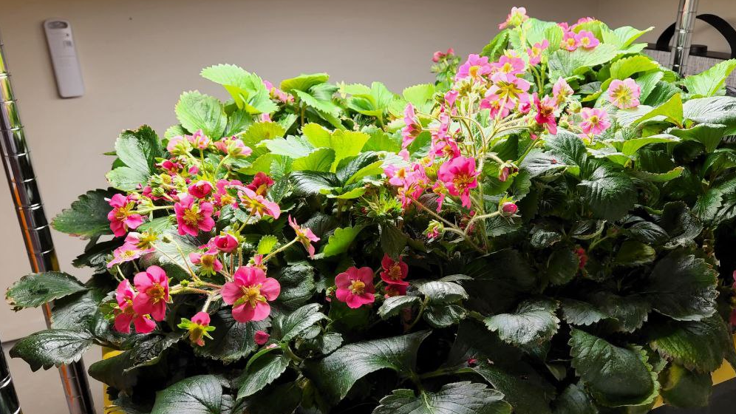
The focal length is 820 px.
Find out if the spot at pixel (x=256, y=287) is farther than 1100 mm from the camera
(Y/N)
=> N
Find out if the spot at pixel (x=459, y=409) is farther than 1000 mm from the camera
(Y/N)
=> N
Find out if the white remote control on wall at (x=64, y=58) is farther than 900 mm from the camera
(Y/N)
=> Y
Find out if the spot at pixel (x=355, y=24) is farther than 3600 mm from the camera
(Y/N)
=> N
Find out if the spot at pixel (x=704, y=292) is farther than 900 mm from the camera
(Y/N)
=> N
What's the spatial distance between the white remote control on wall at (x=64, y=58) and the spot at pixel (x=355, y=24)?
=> About 49.7 cm
